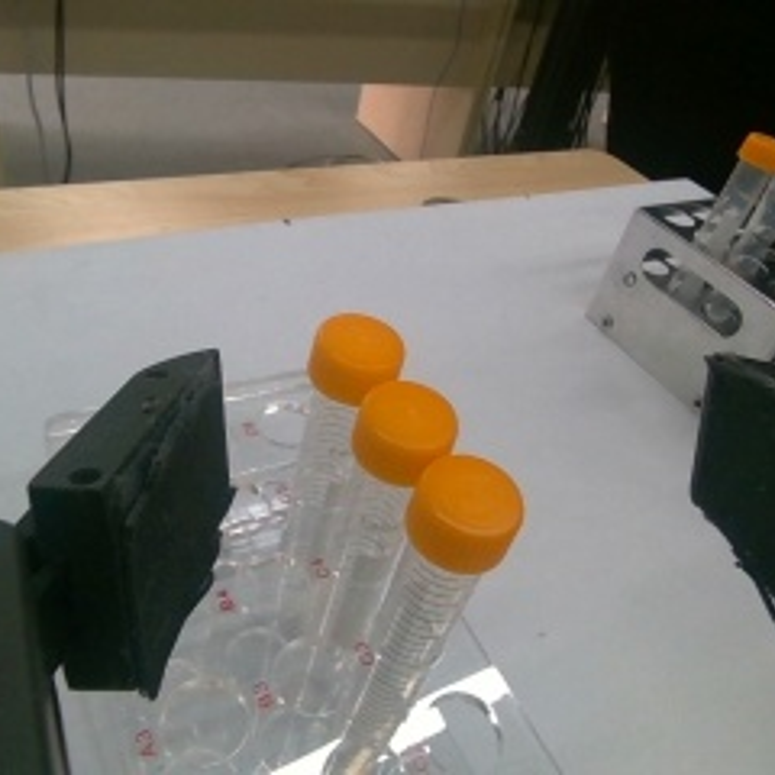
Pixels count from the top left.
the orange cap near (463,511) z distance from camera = 13 cm
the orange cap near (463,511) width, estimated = 2 cm
